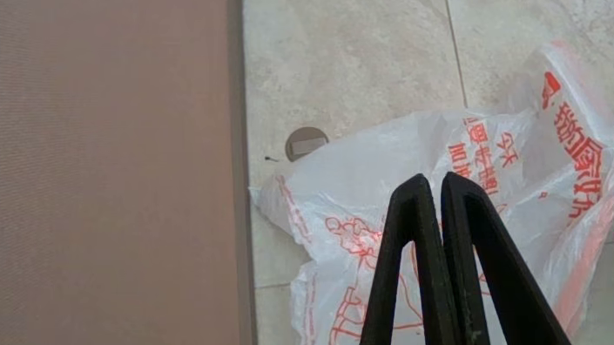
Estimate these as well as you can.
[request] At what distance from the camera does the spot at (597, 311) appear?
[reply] The spot at (597, 311) sits about 640 millimeters away.
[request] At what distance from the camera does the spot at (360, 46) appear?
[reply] The spot at (360, 46) sits about 837 millimeters away.
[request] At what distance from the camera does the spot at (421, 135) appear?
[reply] The spot at (421, 135) sits about 712 millimeters away.
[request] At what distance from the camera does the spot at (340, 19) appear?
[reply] The spot at (340, 19) sits about 861 millimeters away.
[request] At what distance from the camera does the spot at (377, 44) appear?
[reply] The spot at (377, 44) sits about 835 millimeters away.
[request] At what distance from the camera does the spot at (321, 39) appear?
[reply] The spot at (321, 39) sits about 849 millimeters away.
